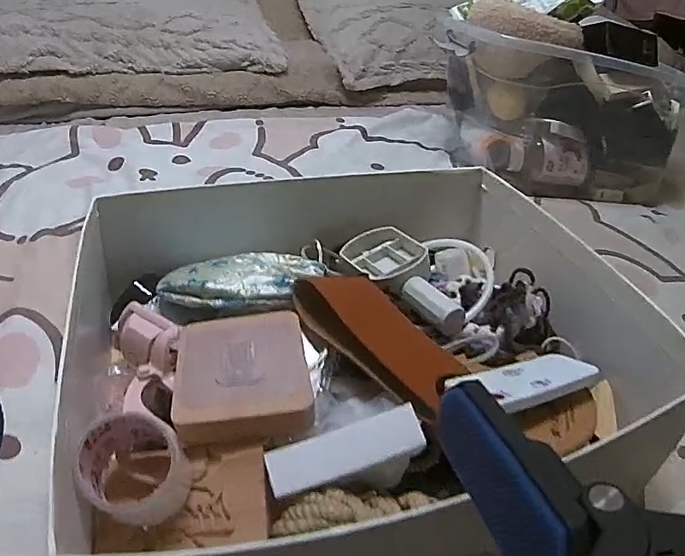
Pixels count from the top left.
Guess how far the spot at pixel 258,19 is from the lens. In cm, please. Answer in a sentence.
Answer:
In this image, the depth of the spot at pixel 258,19 is roughly 95 cm.
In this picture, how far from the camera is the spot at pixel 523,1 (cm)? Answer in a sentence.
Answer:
The z-distance from the camera to the spot at pixel 523,1 is 59 cm.
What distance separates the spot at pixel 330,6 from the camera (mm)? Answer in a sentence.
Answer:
In this image, the depth of the spot at pixel 330,6 is roughly 997 mm.
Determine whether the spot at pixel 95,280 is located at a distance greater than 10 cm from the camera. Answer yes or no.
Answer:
Yes
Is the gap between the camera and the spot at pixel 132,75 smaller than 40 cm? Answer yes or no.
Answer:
No
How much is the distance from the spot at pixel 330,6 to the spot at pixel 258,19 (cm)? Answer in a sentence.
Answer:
From the spot at pixel 330,6 to the spot at pixel 258,19 it is 16 cm.
